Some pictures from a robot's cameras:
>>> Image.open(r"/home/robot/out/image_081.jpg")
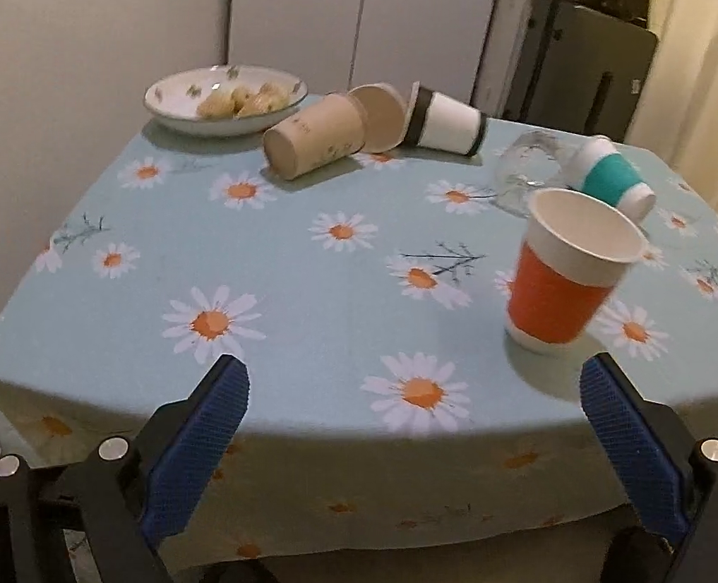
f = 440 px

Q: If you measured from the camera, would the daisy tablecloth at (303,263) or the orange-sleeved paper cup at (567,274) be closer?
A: The orange-sleeved paper cup.
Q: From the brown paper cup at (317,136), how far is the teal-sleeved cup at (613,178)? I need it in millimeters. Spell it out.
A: Three hundred three millimetres.
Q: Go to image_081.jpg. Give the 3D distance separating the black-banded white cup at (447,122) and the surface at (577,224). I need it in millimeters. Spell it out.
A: Two hundred forty-six millimetres.
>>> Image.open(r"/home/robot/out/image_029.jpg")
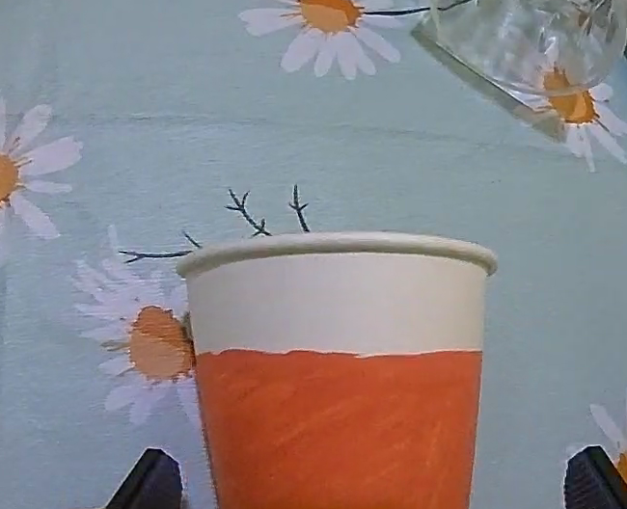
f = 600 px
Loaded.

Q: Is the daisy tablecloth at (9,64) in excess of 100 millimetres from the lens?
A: Yes.
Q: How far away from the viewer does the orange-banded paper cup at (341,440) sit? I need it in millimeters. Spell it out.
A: One hundred ten millimetres.
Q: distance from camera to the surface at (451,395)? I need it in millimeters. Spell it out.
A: One hundred eighteen millimetres.
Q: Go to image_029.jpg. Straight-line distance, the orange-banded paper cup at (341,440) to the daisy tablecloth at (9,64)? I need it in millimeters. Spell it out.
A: One hundred sixty-four millimetres.
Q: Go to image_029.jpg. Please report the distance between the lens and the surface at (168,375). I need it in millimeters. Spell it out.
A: One hundred sixty-four millimetres.
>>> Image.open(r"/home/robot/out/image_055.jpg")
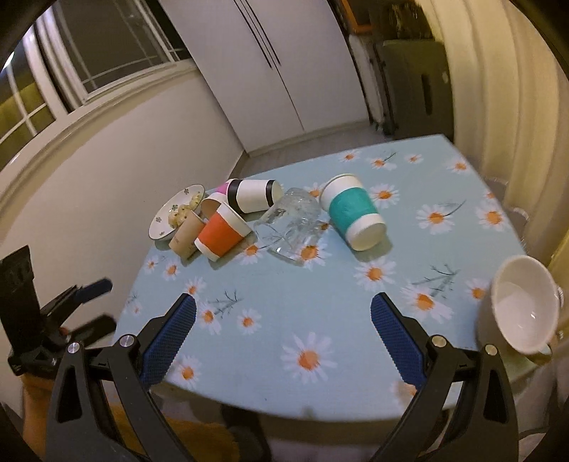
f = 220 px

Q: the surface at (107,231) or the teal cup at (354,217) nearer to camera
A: The teal cup at (354,217).
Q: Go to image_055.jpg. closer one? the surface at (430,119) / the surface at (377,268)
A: The surface at (377,268).
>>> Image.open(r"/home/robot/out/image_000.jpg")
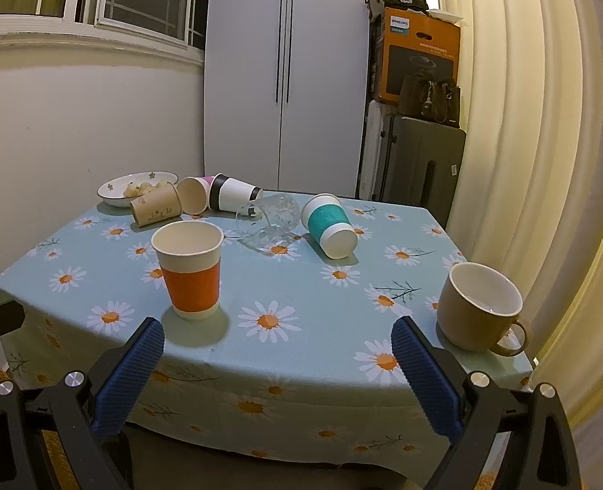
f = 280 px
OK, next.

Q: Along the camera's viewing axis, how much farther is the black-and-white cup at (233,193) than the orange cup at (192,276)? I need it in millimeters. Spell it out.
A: Two hundred sixty millimetres.
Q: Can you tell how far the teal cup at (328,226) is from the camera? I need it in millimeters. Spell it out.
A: Four hundred eleven millimetres.
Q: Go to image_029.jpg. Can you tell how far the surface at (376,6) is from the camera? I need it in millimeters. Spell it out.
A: Two hundred eighteen millimetres.
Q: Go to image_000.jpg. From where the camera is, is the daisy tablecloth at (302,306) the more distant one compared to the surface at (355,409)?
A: Yes.
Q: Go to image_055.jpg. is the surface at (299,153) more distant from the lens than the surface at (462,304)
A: Yes.
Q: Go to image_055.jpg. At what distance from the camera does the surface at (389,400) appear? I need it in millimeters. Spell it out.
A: One hundred fifty-three millimetres.
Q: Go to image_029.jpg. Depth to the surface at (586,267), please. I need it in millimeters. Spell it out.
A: Two hundred eight millimetres.
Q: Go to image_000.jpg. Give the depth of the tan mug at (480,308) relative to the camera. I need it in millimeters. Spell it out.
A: Two hundred thirty-one millimetres.
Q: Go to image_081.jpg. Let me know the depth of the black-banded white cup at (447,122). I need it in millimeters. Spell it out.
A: Four hundred forty-one millimetres.
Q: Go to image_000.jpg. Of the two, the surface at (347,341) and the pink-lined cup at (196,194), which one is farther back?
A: The pink-lined cup at (196,194).
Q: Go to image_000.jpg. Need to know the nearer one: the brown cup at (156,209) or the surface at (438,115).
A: The brown cup at (156,209).
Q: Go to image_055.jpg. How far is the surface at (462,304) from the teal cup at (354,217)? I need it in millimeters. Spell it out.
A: One hundred seventy-eight millimetres.
